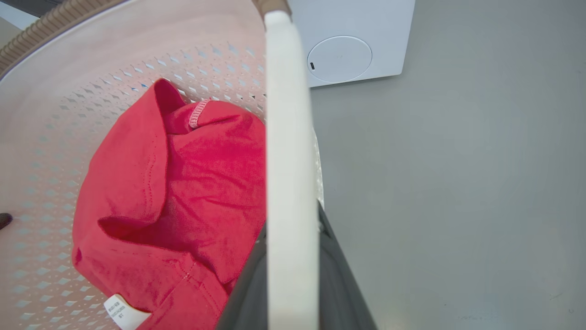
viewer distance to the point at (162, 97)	17 centimeters.
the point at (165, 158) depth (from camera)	16 centimeters.
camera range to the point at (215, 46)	14 centimeters.
